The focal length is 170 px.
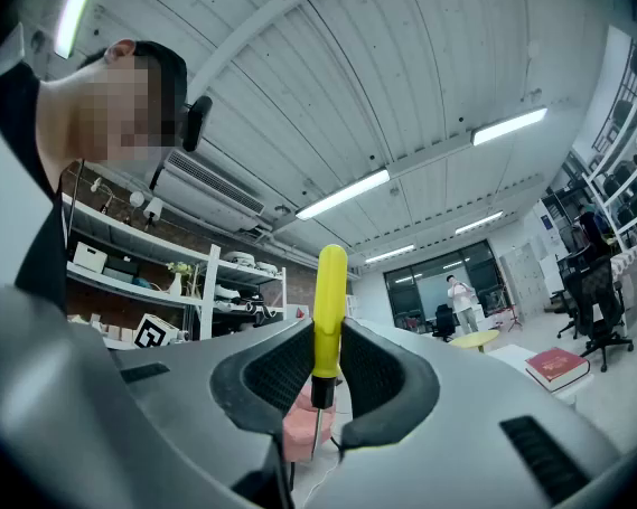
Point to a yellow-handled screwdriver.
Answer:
(328, 303)

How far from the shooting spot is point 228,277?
2.21m

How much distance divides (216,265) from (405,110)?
2.52 meters

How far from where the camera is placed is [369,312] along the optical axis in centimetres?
541.4

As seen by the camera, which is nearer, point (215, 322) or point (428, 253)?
point (215, 322)

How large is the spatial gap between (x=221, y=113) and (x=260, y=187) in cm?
106.5

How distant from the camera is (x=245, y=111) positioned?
1.20 meters

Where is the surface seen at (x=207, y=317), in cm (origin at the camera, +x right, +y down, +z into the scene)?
(-101.4, 58.9, 138.8)

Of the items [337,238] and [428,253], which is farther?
[428,253]

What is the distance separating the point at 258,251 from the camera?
3061 mm

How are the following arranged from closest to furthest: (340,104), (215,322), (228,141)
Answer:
(340,104) < (228,141) < (215,322)

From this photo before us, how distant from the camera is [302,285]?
3773 millimetres

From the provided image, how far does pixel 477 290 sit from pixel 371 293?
3.37m

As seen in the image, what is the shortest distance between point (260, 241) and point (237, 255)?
2.718ft

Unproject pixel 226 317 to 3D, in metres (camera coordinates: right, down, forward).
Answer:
(-1.197, 0.833, 2.046)

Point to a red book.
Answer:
(556, 367)

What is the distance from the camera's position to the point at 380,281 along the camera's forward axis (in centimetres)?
555.9

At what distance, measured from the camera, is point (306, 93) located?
1106mm

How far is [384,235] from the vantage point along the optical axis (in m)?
3.79
